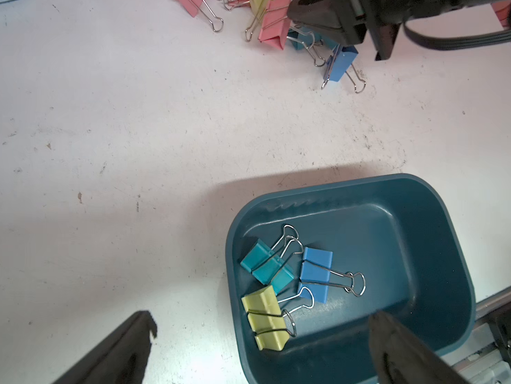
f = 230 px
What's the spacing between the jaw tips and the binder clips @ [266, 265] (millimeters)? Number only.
150
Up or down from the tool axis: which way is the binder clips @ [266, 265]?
down
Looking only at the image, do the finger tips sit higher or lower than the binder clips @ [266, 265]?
lower
